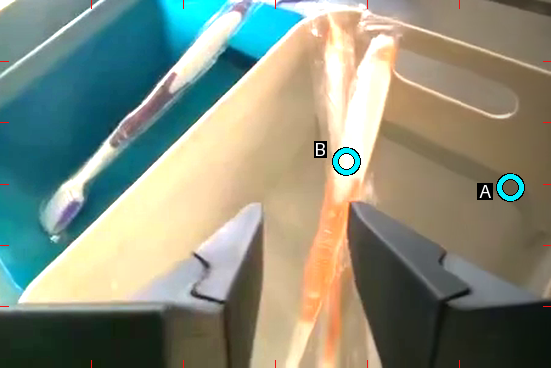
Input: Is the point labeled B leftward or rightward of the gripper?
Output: right
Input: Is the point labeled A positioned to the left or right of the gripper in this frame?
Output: right
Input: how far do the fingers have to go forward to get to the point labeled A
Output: about 7.5 centimetres
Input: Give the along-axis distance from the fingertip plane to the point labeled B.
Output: about 5.1 centimetres
